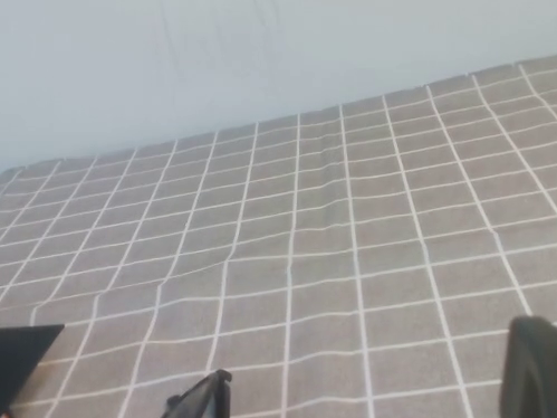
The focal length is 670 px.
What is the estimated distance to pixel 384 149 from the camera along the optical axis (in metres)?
0.66

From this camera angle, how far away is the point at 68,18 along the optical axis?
74.1 centimetres

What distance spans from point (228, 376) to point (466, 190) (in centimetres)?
27.1

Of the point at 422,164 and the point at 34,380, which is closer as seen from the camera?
the point at 34,380

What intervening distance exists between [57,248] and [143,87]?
247mm

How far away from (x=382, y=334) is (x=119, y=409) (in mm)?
165

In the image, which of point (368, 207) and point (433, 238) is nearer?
point (433, 238)

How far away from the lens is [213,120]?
0.80m

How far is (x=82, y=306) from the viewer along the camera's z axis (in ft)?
1.69

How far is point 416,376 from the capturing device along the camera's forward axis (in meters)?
0.37

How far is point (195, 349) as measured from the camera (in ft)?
1.44

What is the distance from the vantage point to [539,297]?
412 mm

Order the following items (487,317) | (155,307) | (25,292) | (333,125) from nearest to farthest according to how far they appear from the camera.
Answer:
1. (487,317)
2. (155,307)
3. (25,292)
4. (333,125)

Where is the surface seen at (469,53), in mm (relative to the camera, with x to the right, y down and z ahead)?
(218, -177, 774)

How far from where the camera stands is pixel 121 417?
0.40 metres

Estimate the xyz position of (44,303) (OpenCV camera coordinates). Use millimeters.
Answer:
(-184, 74, 531)

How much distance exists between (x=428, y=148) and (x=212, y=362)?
0.33 meters

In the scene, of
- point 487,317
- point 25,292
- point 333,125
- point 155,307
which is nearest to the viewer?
point 487,317

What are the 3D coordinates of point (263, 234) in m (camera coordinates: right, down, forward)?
(-0.012, 0.021, 0.557)

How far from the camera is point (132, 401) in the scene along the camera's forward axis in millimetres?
405

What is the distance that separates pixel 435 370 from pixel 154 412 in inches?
6.48

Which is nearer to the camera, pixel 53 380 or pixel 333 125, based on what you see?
pixel 53 380
